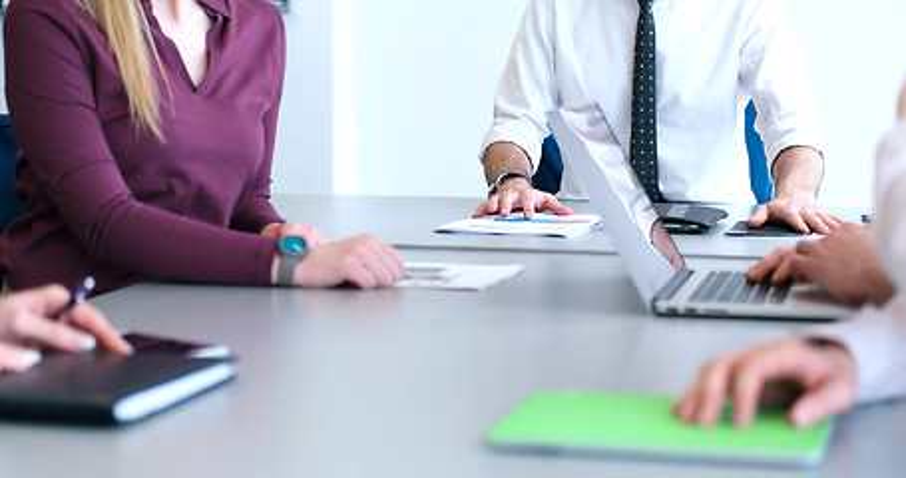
Input: If you measured from the camera, would the silver laptop near <656, 239> or the green notebook near <650, 433> be closer?
1: the green notebook 2: the silver laptop
Output: 1
Input: How far does the silver laptop near <656, 239> extend at its longest?
1: 0.23 m 2: 0.59 m 3: 0.37 m 4: 0.96 m
Output: 3
Input: How long is the green notebook near <650, 433> in actual size?
1: 0.13 m 2: 0.25 m 3: 0.49 m 4: 0.07 m
Output: 2
Input: Report the point-to-point distance between the green notebook near <650, 433> and the laptop keyboard near <737, 289>.
1: 0.58 m 2: 0.82 m 3: 0.29 m 4: 0.41 m
Output: 1
Input: Estimate depth: the laptop keyboard near <737, 289>.
1: 0.66 m 2: 1.11 m 3: 1.88 m 4: 3.17 m
Output: 3
